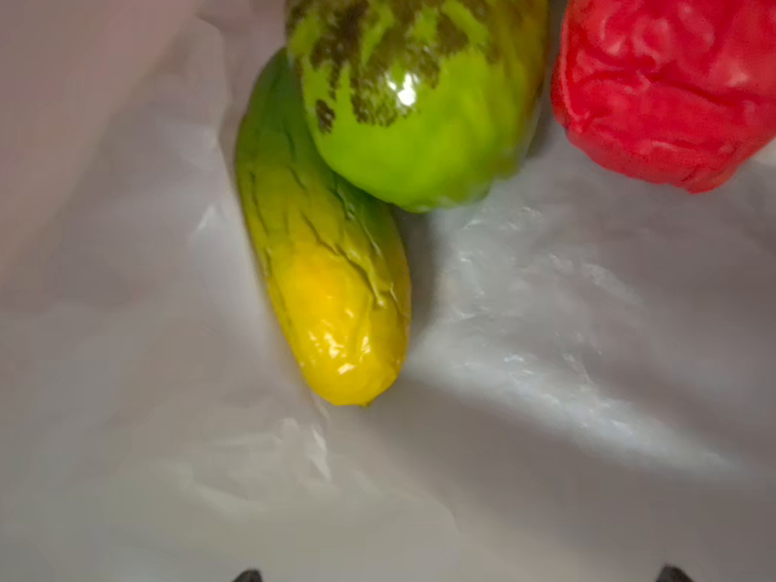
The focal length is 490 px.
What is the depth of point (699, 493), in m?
0.167
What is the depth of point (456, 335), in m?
0.193
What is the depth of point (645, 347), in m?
0.172
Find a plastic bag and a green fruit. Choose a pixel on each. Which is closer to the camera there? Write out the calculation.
Plastic bag: at (703, 383), depth ≈ 16.7 cm
Green fruit: at (419, 20), depth ≈ 11.9 cm
Comparison: 11.9 < 16.7
Closer to the camera: green fruit
